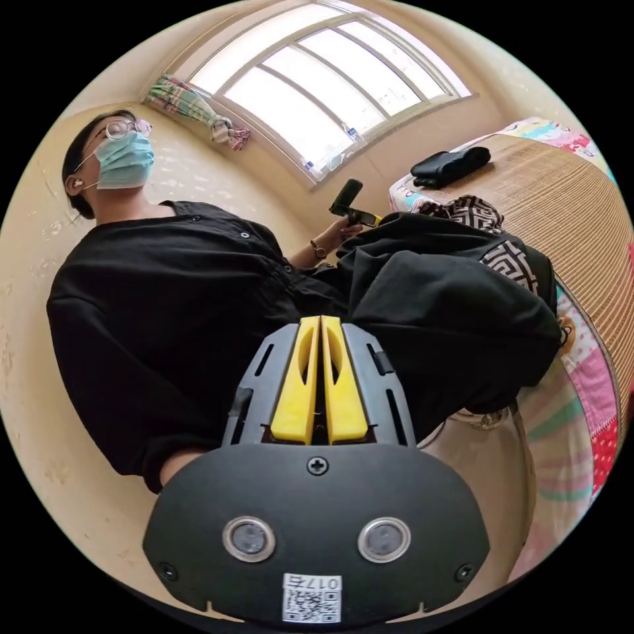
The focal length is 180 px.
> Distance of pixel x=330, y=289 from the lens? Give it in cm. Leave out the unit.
34.3
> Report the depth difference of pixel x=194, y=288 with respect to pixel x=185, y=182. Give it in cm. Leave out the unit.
-47.7
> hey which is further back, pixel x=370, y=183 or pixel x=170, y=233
pixel x=370, y=183
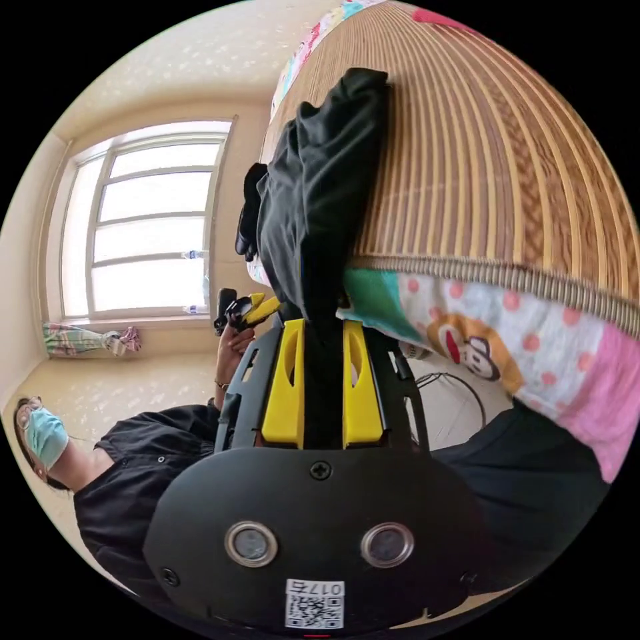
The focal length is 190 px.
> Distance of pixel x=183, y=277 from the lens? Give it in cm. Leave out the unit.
146.1
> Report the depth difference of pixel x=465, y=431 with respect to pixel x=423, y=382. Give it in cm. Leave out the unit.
-22.3
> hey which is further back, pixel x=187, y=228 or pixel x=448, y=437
pixel x=187, y=228
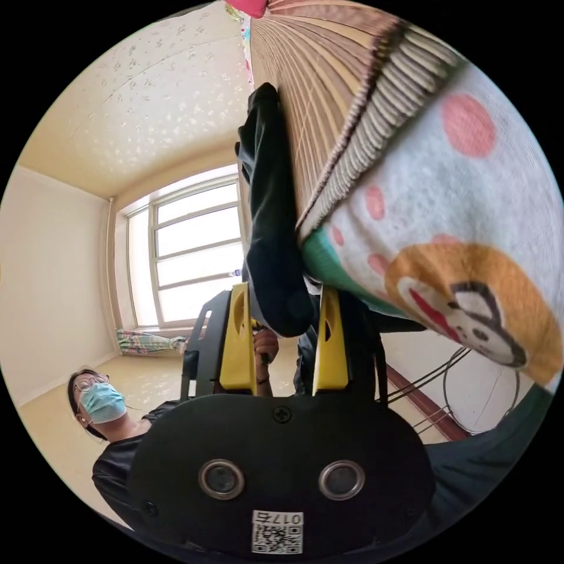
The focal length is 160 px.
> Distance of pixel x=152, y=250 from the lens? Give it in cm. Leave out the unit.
195.8
